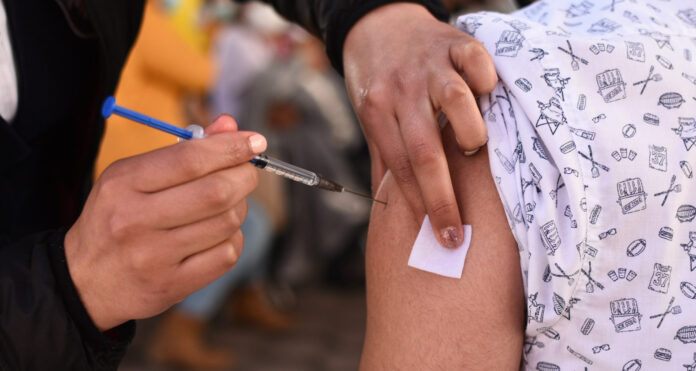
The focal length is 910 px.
The segment joining the syringe needle at (364, 196) and the clear syringe barrel at (286, 170) has a length of 3.8 centimetres.
From the lens, the syringe at (256, 161) is about 37.7 centimetres away.
The clear syringe barrel at (286, 170) is at a depth of 38.9 centimetres.
